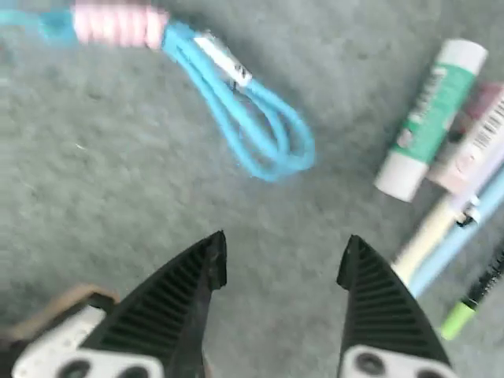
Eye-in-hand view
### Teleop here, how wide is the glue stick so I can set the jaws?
0.8 inches

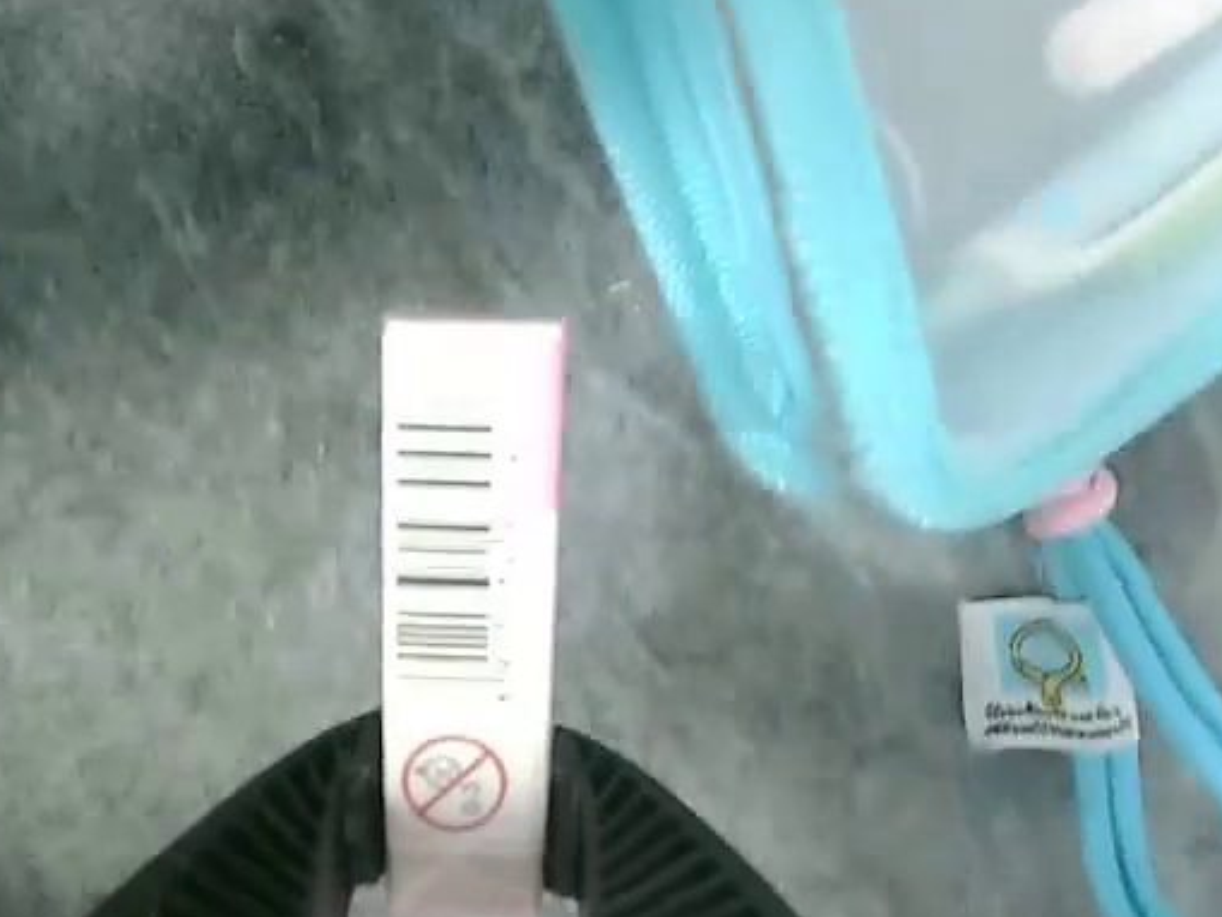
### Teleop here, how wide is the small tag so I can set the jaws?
1.2 inches

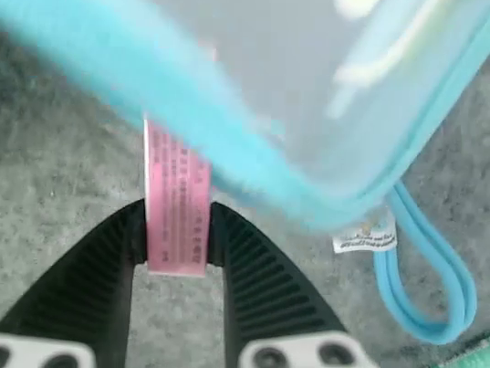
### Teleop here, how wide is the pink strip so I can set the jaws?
0.7 inches

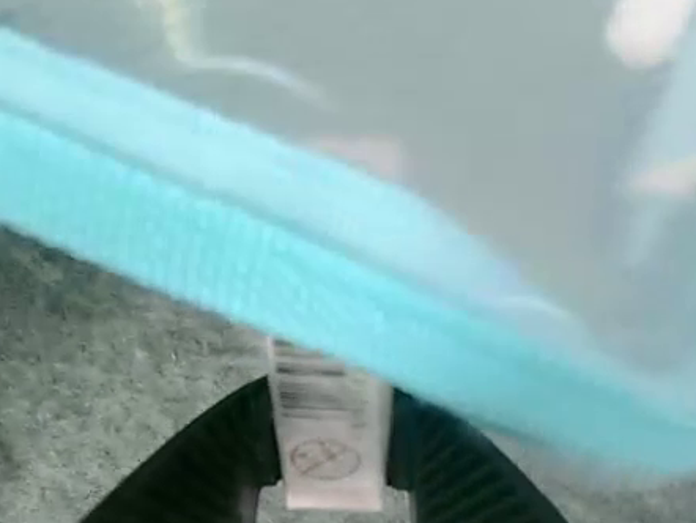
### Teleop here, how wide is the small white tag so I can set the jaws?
0.7 inches

